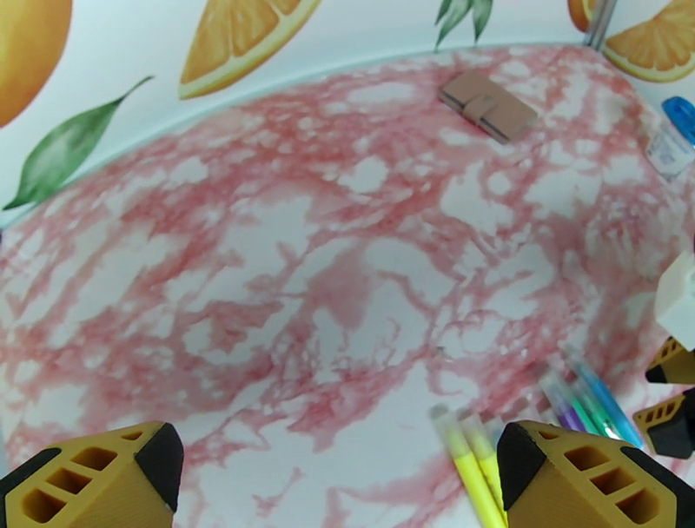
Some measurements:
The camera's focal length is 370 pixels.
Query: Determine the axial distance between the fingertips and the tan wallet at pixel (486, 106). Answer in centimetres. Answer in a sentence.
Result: Along the tool axis, the tan wallet at pixel (486, 106) sits beyond the tool tip by 34.7 centimetres.
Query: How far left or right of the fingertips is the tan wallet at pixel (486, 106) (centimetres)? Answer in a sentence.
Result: The left-right offset of the tan wallet at pixel (486, 106) with respect to the end effector is 16.4 centimetres right.
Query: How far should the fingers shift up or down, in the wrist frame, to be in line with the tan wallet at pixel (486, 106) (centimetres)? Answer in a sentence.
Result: In the gripper's own frame, the tan wallet at pixel (486, 106)'s up/down displacement from the approach line is 8.1 centimetres up.
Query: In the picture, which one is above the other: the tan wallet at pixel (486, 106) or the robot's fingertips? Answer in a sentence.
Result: In the picture, the tan wallet at pixel (486, 106) is above the robot's fingertips.
